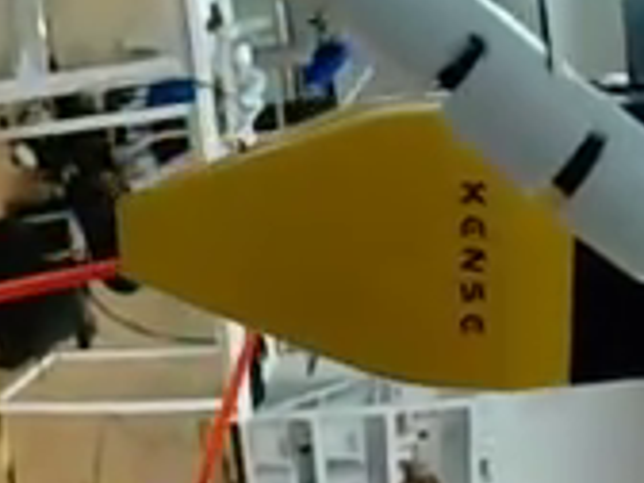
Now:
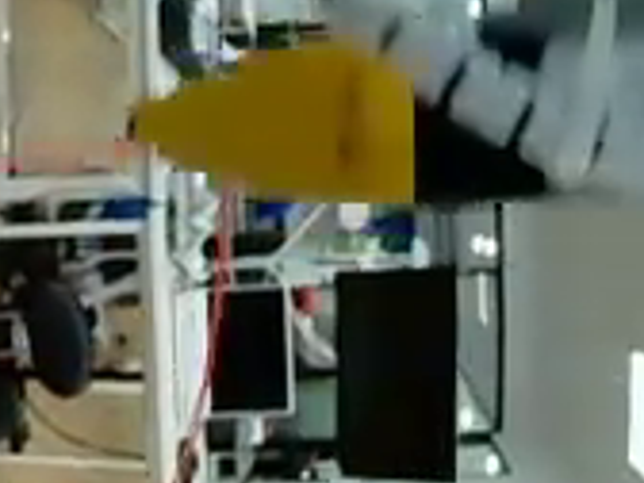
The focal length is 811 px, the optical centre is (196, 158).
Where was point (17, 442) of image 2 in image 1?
[84, 338]
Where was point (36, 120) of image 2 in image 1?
[72, 6]
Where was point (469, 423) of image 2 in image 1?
hidden
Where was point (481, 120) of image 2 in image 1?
out of view
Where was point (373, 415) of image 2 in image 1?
hidden
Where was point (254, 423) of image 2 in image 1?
hidden
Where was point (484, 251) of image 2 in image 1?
hidden
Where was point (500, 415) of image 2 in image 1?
hidden
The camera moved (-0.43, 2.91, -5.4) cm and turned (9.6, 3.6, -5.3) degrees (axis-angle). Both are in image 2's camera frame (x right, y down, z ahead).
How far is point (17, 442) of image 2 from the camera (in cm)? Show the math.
In image 1: (84, 338)
Lens distortion: too large to triangulate
Depth by eye ≈ 262.3 cm
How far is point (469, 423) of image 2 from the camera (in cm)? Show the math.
In image 1: hidden, so can't triangulate
Depth by eye ≈ 576.2 cm
